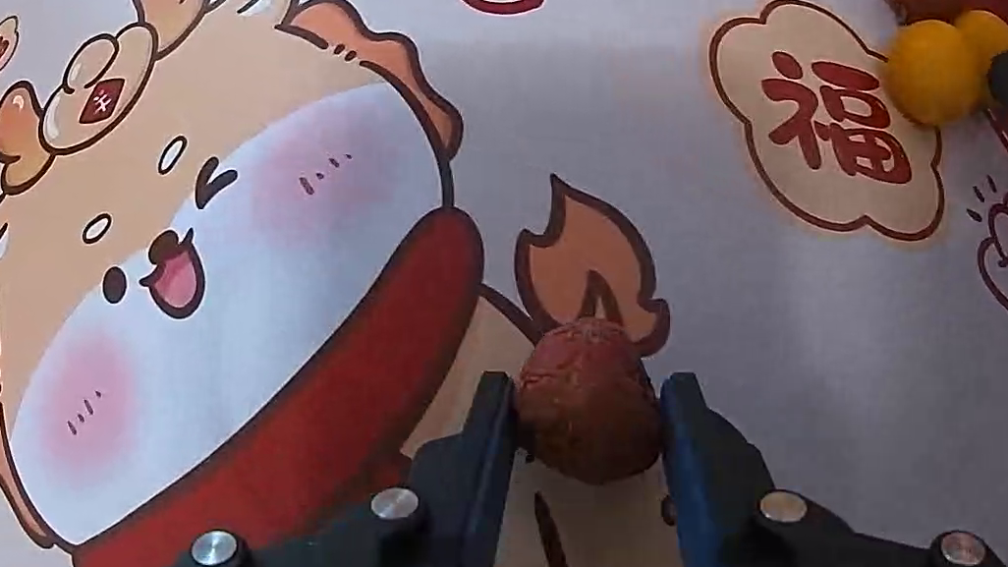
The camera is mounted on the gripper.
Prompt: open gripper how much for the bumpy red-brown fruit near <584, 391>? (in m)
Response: 0.025 m

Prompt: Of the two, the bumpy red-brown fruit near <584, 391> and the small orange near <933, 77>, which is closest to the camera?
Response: the bumpy red-brown fruit

